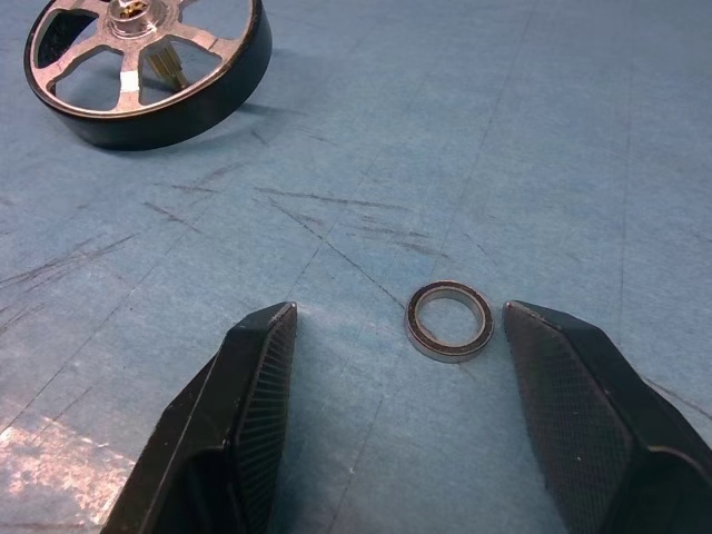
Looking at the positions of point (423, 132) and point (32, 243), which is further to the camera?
point (423, 132)

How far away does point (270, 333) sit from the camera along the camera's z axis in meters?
0.09

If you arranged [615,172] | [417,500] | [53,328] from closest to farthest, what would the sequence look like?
[417,500] → [53,328] → [615,172]

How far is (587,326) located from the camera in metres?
0.08

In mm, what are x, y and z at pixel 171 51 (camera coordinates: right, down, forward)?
(-66, -80, 161)

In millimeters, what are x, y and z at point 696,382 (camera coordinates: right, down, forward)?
(78, 26, 98)

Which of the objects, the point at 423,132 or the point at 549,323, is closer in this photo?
the point at 549,323

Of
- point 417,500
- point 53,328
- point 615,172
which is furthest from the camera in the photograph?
point 615,172

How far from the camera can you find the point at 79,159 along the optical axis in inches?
5.77

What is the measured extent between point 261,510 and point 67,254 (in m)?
0.09

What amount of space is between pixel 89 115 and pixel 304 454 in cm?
12.4

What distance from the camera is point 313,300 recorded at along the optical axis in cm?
11.1

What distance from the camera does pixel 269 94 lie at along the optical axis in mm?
170

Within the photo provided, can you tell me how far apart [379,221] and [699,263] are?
0.09m

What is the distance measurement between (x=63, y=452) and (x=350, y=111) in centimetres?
13.4

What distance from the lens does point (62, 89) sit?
0.564 ft

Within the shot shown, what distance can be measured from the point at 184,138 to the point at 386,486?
0.410 ft

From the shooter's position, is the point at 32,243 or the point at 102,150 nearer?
the point at 32,243

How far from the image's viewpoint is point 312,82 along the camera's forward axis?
176 millimetres

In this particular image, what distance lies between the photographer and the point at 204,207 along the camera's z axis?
0.13 m

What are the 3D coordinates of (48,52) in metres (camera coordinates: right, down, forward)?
(-0.108, -0.077, 0.156)

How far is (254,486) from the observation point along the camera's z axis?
2.81 inches
